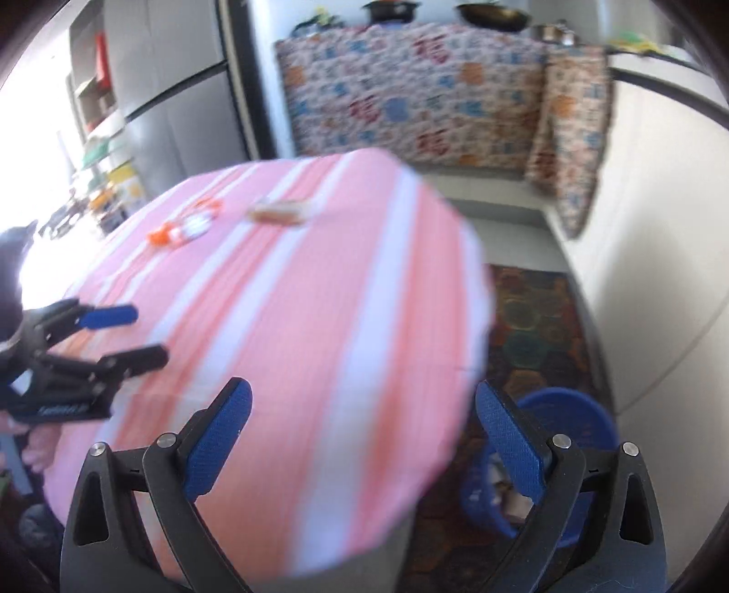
the spot at pixel (209, 314) vs the spot at pixel (454, 423) closest: The spot at pixel (454, 423)
the spot at pixel (505, 494) vs the spot at pixel (419, 285) closest: The spot at pixel (419, 285)
the spot at pixel (150, 171) vs the spot at pixel (389, 135) closest: The spot at pixel (389, 135)
